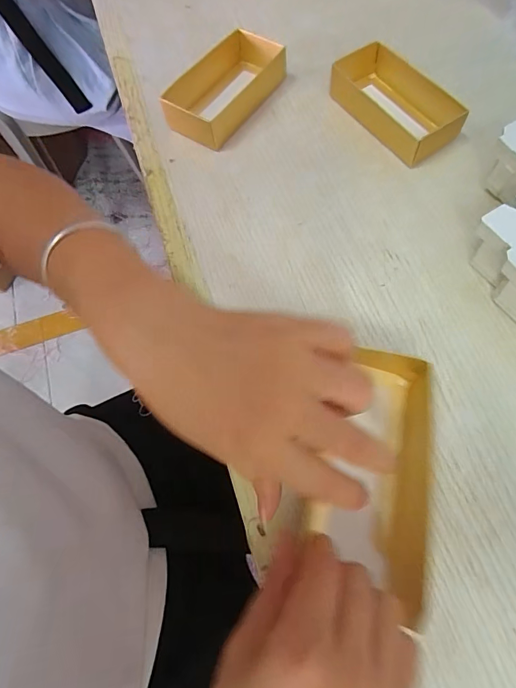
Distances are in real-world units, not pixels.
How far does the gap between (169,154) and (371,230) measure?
0.632ft

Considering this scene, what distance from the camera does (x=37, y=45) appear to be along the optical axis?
65.9 cm

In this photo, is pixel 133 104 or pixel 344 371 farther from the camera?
pixel 133 104

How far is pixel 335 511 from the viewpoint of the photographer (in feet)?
0.784

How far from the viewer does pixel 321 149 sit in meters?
0.330

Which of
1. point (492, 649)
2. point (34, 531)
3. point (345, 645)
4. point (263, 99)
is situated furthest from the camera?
point (263, 99)

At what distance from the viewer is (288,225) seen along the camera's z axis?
1.019 feet

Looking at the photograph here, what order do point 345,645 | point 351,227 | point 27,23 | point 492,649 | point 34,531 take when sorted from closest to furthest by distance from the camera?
point 345,645 < point 492,649 < point 34,531 < point 351,227 < point 27,23

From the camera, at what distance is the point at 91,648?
0.827 ft

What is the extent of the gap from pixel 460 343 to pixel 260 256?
16.0 cm

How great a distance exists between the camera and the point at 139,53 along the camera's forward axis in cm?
39.8

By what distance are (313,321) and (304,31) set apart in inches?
15.51

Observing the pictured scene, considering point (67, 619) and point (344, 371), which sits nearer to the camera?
point (344, 371)

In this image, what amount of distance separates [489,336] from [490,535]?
124mm

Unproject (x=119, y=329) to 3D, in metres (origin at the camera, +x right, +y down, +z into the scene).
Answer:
(-0.066, -0.008, 0.195)

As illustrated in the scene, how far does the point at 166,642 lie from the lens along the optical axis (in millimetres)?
343

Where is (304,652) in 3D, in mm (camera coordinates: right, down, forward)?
(19, 113, 153)

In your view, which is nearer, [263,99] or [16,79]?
[263,99]

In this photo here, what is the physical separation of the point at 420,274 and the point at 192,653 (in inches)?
13.83

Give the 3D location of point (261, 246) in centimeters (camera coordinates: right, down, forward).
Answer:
(0.4, -8.0, 30.7)

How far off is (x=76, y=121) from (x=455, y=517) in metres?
0.902

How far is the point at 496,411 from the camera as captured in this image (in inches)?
9.58

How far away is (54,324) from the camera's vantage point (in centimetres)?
113.5
